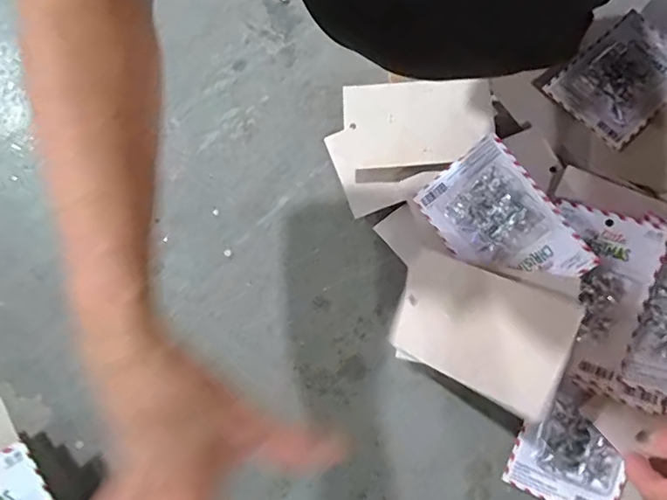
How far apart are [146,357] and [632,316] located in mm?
337

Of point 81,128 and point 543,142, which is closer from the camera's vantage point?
point 81,128

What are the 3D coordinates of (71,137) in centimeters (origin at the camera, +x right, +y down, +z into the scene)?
(-12.5, -5.4, 25.8)

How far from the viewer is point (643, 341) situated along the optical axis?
39.0 centimetres

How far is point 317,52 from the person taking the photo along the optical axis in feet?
1.70

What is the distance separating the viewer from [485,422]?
17.00 inches

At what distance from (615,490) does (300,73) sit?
17.22 inches

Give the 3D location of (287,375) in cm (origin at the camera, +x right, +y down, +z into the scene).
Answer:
(-3.7, 10.1, 43.8)

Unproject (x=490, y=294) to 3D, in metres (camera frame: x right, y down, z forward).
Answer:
(0.112, 0.031, 0.385)

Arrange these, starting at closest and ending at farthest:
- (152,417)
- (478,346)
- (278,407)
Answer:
(152,417) < (478,346) < (278,407)

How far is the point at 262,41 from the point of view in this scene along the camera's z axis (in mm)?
519

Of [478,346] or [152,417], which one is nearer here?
[152,417]

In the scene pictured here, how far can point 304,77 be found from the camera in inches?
20.14

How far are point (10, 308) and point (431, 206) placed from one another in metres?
0.36

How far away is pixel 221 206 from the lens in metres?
0.48

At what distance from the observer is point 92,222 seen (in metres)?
0.25

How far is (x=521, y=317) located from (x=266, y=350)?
20.1cm

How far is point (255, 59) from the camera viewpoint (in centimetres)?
51.5

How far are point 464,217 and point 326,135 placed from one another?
0.492 feet

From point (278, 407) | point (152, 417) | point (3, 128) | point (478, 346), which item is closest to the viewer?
point (152, 417)

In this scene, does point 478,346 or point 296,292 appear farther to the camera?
point 296,292

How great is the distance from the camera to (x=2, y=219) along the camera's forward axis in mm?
473

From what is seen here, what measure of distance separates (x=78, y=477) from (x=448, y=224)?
1.150ft
